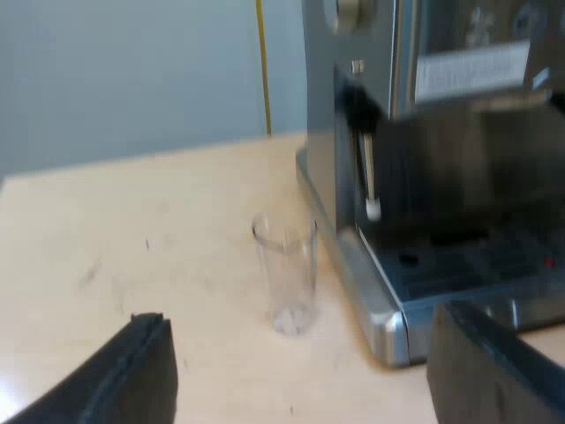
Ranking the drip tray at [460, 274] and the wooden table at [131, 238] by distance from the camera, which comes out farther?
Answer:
The wooden table
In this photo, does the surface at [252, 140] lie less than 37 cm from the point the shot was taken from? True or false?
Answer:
False
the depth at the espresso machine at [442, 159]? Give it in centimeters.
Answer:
48.7 cm
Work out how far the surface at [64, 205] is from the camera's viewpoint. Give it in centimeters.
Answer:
67.2 cm
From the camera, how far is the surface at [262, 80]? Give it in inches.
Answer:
39.2 in
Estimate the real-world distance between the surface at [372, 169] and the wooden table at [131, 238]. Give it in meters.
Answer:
0.299 m
